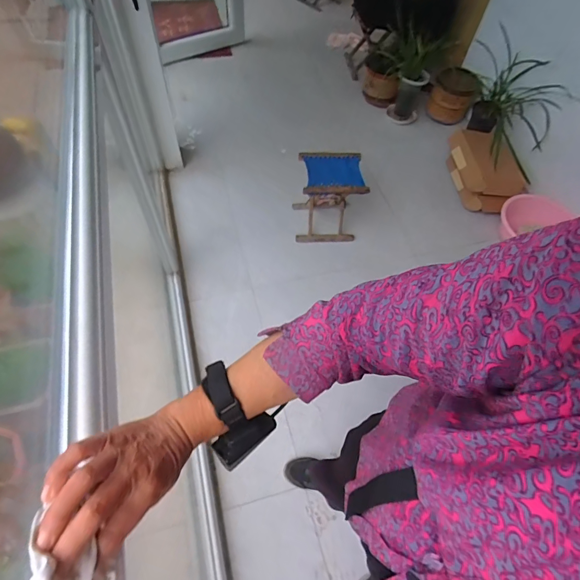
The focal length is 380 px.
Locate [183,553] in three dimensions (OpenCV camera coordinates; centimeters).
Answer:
(-33.9, 83.5, 121.7)

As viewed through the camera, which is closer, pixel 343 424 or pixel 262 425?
pixel 262 425

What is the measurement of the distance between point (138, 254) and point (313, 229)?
0.837 m

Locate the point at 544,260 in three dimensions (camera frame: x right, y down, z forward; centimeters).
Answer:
(15.3, -1.8, 23.0)

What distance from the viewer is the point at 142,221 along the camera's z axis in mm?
1714

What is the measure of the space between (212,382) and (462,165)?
217.2 cm

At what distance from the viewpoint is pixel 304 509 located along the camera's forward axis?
1286mm

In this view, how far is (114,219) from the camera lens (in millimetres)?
1696

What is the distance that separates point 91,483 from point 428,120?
2715 millimetres

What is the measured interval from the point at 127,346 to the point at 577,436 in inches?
71.93

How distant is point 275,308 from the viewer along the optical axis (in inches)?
68.24

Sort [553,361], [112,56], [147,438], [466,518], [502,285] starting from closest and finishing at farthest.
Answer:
[553,361]
[502,285]
[466,518]
[147,438]
[112,56]

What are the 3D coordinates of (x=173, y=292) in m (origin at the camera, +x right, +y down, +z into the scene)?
(-0.486, 0.012, 1.603)

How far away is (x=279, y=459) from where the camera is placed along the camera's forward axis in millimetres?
1330

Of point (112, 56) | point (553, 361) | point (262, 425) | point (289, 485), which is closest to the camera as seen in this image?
point (553, 361)

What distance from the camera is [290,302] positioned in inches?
68.58

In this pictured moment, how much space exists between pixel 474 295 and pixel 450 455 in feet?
0.495

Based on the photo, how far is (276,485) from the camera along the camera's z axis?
1.305m

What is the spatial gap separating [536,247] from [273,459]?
4.141 ft

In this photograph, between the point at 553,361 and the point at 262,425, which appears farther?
the point at 262,425

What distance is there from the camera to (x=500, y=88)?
2.151m

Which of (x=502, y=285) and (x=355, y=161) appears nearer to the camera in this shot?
(x=502, y=285)

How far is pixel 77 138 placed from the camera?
593 mm
